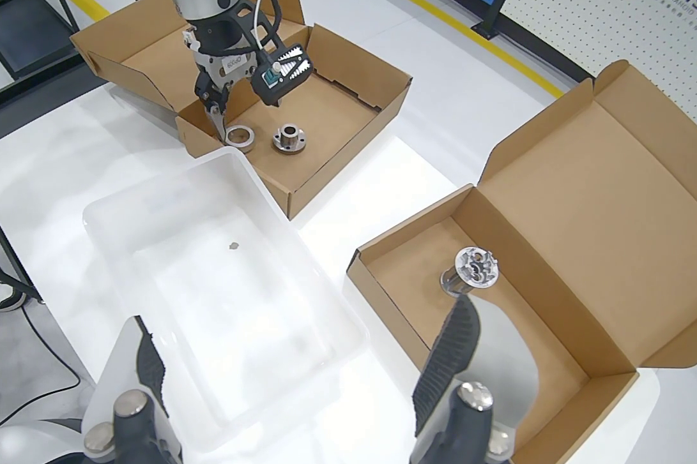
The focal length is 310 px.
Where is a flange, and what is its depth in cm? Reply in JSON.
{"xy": [287, 139], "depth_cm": 48.0}
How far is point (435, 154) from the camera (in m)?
1.231
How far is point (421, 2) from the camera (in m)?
1.551
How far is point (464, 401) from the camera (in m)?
0.075
